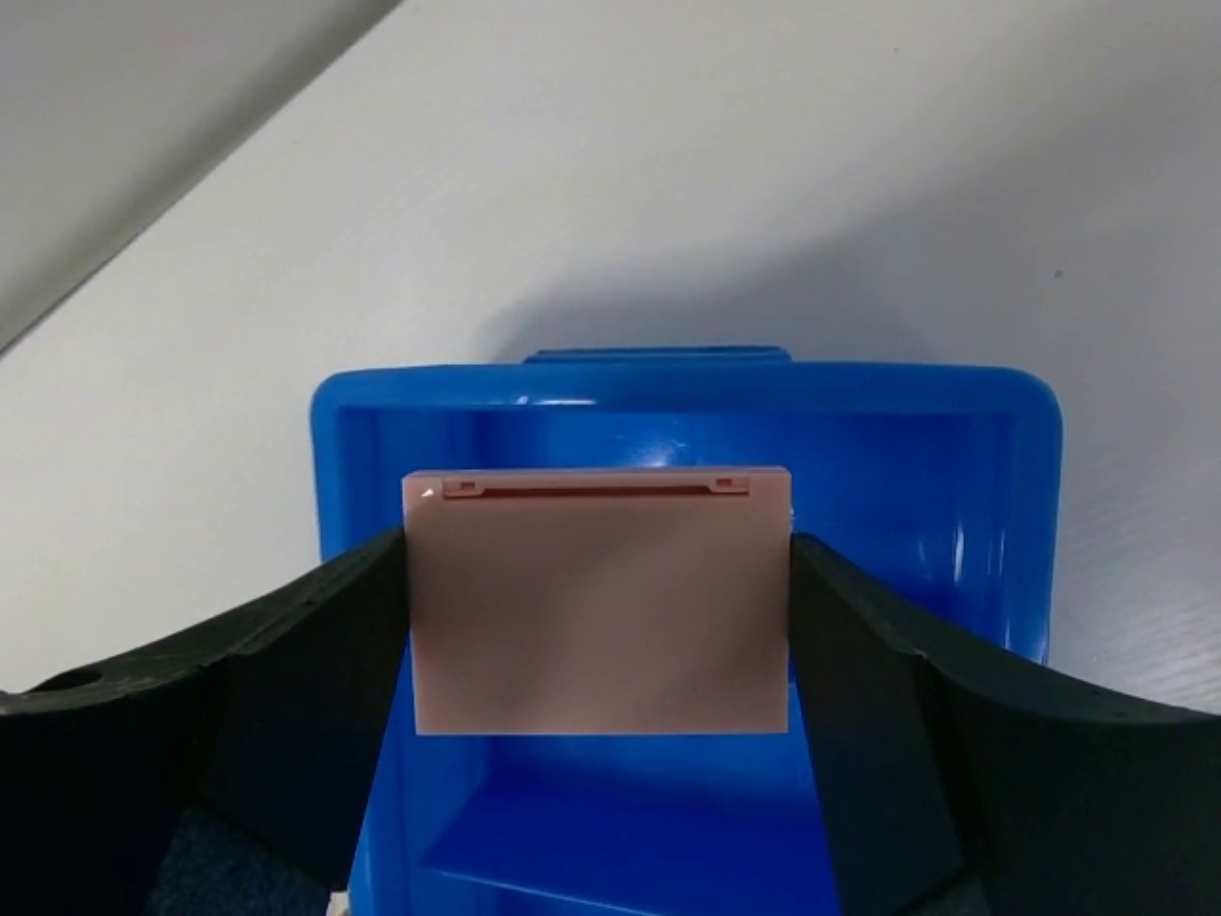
Checking the pink square compact against the blue divided bin, the one with less depth is the pink square compact.
The span of the pink square compact along its longest direction is 7 centimeters.
The width across the pink square compact works out to 5 centimeters.
